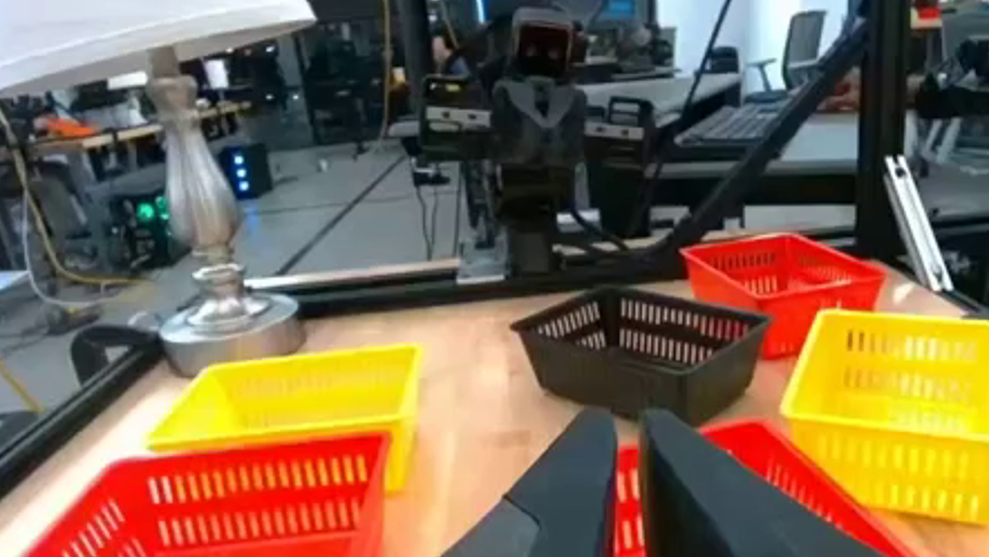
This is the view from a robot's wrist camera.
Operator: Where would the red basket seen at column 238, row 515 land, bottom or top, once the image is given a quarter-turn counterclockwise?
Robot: Bottom
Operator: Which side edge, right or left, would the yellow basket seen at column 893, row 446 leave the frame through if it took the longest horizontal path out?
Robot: Left
